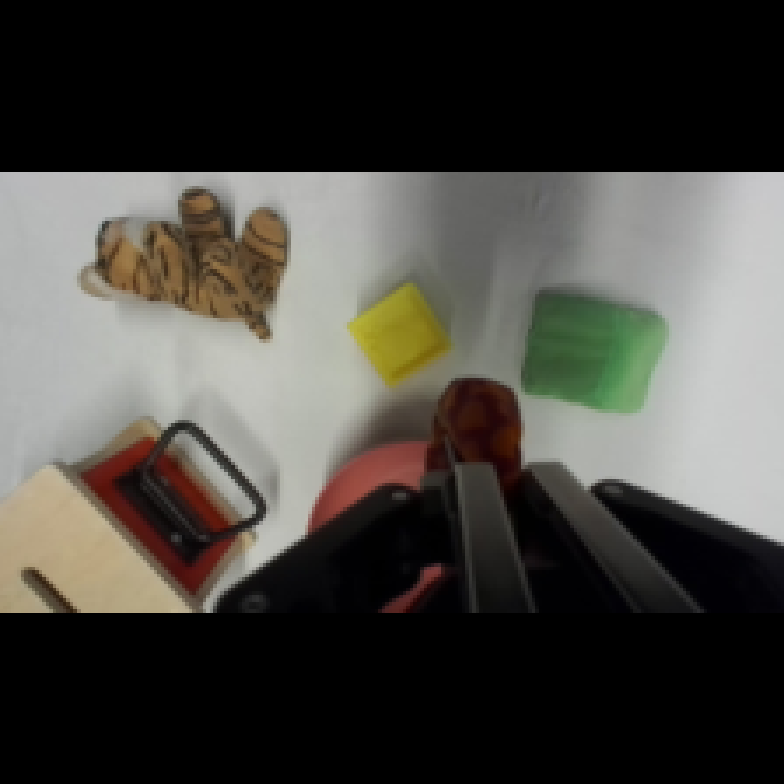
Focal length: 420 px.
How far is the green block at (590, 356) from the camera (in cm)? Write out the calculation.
True size ≈ 7.5 cm
Endpoints: (580, 403), (604, 300)
Size in pixels = √((604 - 580)² + (403 - 300)²) = 106 px
Distance = focal length · true size / size in pixels = 420 · 7.5 / 106 = 29.7 cm
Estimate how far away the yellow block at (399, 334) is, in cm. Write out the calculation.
True size ≈ 5.4 cm
Endpoints: (379, 304), (422, 368)
Size in pixels = √((422 - 379)² + (368 - 304)²) = 77 px
Distance = focal length · true size / size in pixels = 420 · 5.4 / 77 = 29.5 cm
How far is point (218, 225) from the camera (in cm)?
31.0
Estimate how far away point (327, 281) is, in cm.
34.0
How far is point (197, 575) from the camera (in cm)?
32.3
